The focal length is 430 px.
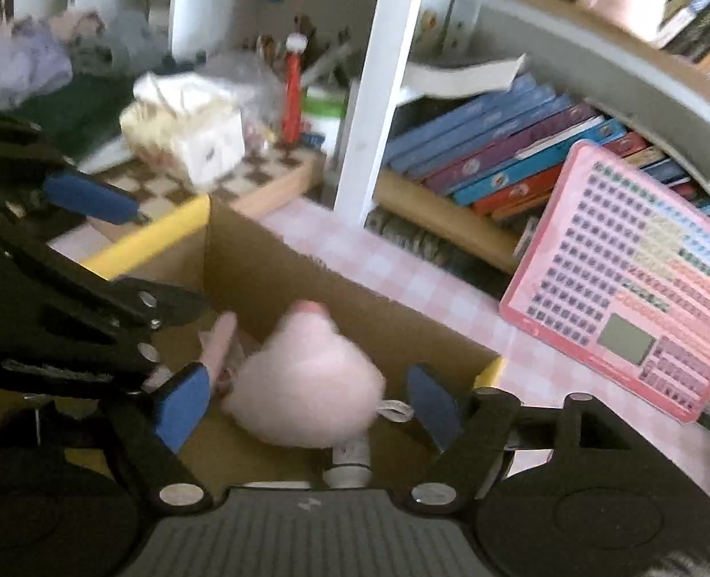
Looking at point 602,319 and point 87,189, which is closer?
point 87,189

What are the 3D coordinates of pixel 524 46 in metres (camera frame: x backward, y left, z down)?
(-0.544, -0.269, -0.359)

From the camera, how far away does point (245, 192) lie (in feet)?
1.443

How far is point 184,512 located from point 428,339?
8.61 inches

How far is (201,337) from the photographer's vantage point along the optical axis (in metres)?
0.326

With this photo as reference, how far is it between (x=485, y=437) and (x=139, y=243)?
249mm

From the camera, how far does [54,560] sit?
3.6cm

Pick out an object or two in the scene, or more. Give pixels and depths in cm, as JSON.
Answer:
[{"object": "box", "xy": [321, 281], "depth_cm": 28.1}, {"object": "plush toy", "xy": [307, 391], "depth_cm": 23.4}]

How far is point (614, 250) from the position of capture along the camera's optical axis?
40.3 centimetres

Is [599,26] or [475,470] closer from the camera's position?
[475,470]

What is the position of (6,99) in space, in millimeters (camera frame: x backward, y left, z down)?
(-423, 497, -272)

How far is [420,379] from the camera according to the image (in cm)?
12.6

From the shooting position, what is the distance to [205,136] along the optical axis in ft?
1.297

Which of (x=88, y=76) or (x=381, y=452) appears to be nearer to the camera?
(x=381, y=452)

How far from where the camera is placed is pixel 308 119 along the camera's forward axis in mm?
547

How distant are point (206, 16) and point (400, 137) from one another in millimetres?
432

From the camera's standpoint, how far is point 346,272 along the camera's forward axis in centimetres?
45.5

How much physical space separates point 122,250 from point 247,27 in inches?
27.02
